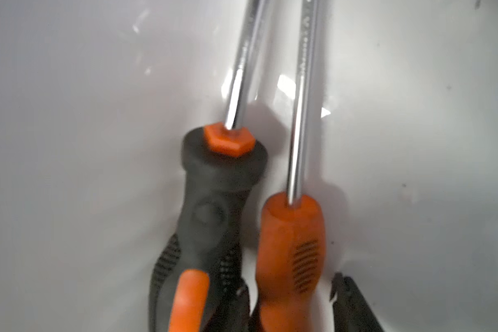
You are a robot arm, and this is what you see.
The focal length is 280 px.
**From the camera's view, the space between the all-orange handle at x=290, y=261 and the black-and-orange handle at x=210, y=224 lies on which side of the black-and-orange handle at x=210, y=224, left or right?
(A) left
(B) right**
B

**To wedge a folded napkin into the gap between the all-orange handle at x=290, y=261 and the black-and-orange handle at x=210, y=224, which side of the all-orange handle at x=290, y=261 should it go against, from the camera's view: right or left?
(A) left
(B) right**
A

